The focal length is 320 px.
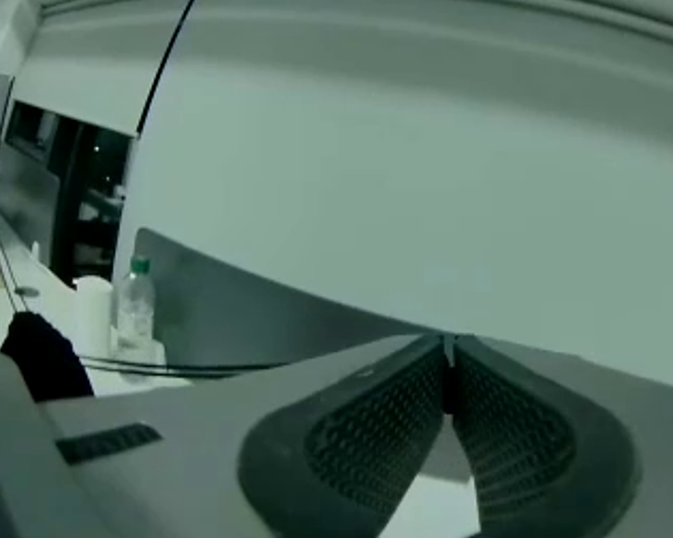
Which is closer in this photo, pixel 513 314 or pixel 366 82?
pixel 513 314

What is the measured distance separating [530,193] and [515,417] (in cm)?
64.2

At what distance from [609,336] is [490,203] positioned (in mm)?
402

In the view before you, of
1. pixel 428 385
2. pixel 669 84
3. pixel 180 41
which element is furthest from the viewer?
pixel 180 41

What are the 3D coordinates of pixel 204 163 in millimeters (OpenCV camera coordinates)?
(-383, -274, 911)

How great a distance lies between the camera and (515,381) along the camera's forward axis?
7.6 centimetres

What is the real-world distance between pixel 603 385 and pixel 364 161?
711mm

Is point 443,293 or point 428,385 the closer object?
point 428,385

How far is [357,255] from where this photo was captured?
0.747 metres

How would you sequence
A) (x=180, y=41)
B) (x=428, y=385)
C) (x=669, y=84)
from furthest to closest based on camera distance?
(x=180, y=41) > (x=669, y=84) > (x=428, y=385)

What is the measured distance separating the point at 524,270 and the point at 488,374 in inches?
24.29

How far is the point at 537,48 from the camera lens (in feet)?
1.711

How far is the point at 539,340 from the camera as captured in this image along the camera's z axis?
1.993ft

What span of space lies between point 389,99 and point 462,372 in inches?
28.26

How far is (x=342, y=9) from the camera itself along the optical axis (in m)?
0.708

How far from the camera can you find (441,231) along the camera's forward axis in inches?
26.19

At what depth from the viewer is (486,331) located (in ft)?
2.134

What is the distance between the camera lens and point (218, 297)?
1.874 ft

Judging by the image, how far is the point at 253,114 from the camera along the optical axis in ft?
2.738

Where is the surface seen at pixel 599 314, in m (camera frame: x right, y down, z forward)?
(0.533, 0.133, 0.549)

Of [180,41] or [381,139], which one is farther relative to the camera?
[180,41]

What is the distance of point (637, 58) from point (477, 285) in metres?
0.682

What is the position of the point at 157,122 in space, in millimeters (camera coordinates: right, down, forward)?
(-605, -423, 993)
